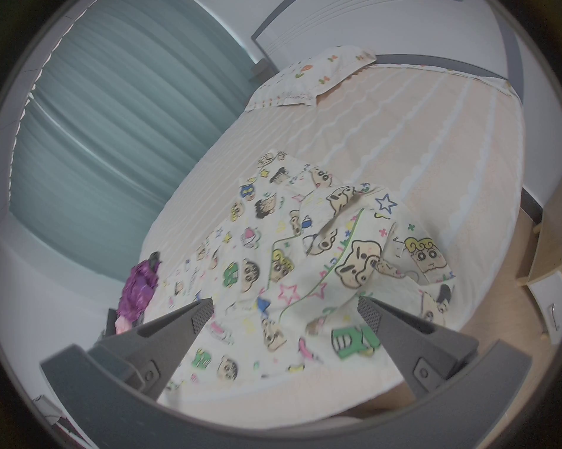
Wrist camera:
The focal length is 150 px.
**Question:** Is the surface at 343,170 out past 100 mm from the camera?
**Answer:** yes

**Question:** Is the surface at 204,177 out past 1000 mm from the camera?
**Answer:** no

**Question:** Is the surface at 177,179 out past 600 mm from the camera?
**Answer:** yes

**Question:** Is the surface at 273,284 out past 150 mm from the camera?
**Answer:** yes

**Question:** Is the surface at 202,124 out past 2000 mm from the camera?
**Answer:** no

